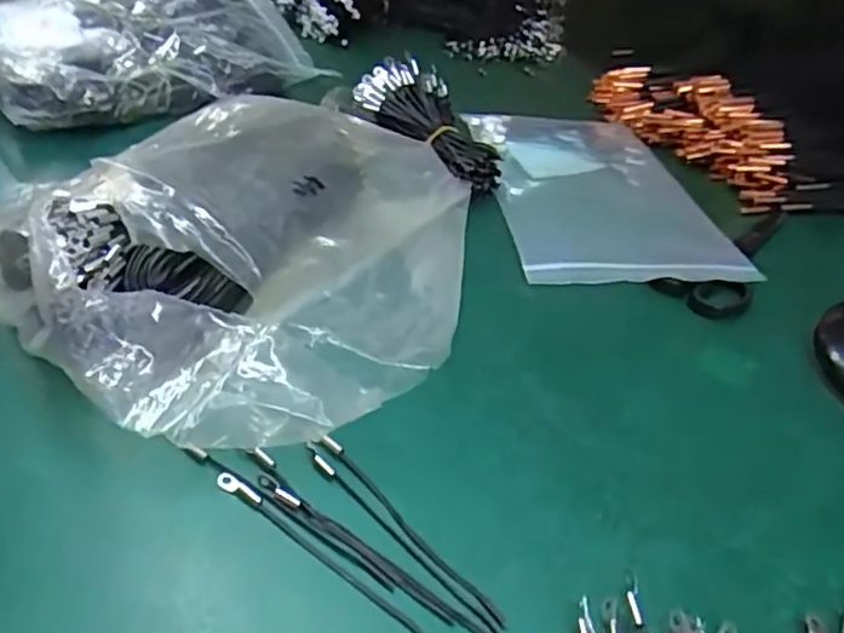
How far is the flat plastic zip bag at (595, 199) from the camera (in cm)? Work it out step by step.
Edges: (462, 115), (765, 278)
Actual span ≈ 26.0 cm
Apparent span = √((765 − 462)² + (278 − 115)²) = 344 px
Focal length ≈ 710 px
Depth = focal length × actual span ÷ apparent span = 710 × 26.0 ÷ 344 = 53.7 cm
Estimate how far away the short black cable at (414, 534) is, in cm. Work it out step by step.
Edges: (322, 437), (506, 628)
Actual span ≈ 11.6 cm
Apparent span = √((506 − 322)² + (628 − 437)²) = 265 px
Depth = focal length × actual span ÷ apparent span = 710 × 11.6 ÷ 265 = 31.1 cm
